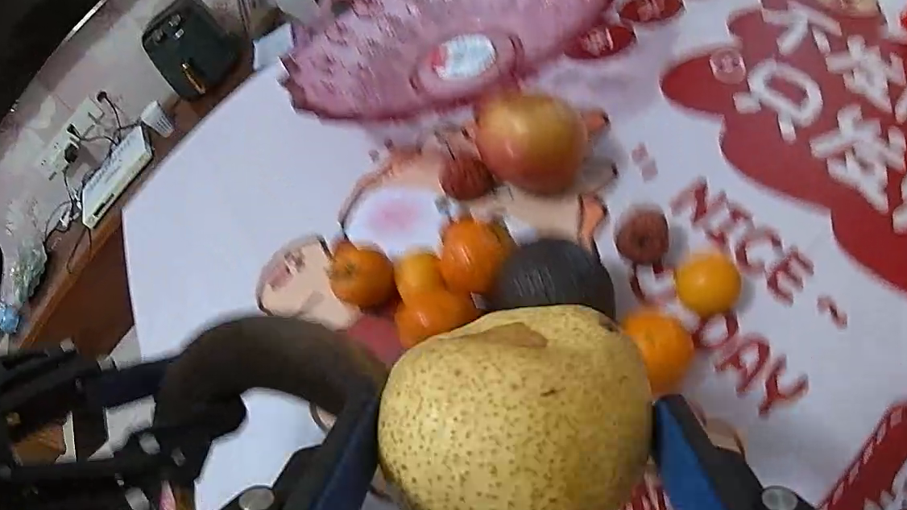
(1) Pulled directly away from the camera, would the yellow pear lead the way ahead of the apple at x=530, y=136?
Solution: no
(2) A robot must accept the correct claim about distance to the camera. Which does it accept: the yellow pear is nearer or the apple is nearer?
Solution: the yellow pear is nearer
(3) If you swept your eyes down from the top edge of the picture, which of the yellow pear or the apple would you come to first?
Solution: the apple
